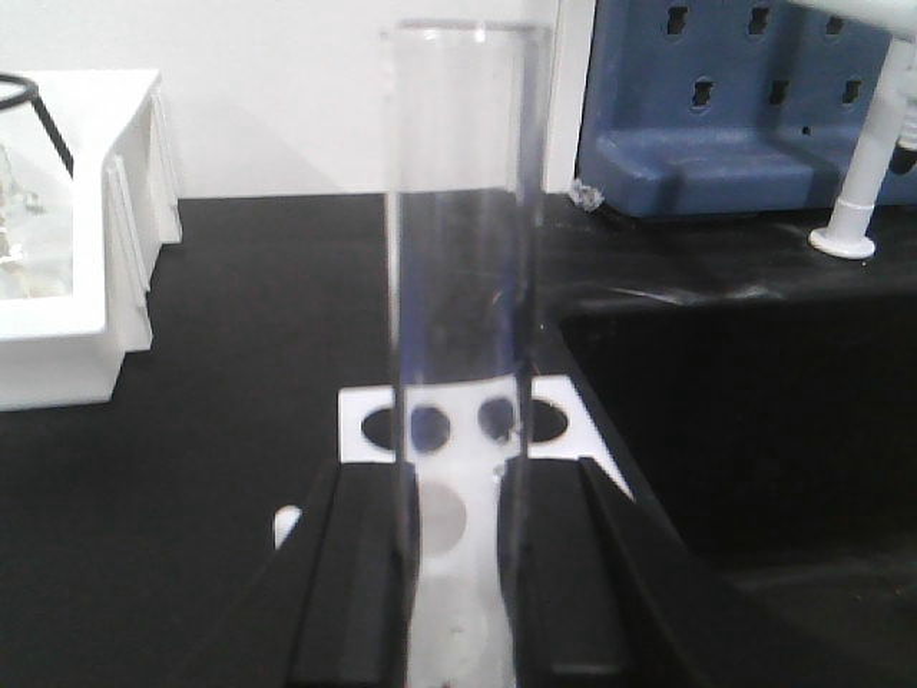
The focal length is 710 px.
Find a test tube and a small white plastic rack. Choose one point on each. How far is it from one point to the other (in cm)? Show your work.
Test tube: at (469, 85), depth ≈ 8.2 cm
Small white plastic rack: at (65, 343), depth ≈ 32.3 cm
Gap in the image plane ≈ 18.2 cm
Depth gap = 32.3 − 8.2 = 24.1 cm
Total distance = √(gap in the image plane² + depth gap²) = √(18.2² + 24.1²) = 30.2 cm
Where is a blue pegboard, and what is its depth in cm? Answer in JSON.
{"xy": [727, 106], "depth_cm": 59.2}
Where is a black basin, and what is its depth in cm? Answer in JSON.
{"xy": [765, 416], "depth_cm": 51.6}
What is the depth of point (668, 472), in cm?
53.4
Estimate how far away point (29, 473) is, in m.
0.308
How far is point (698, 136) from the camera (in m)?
0.590
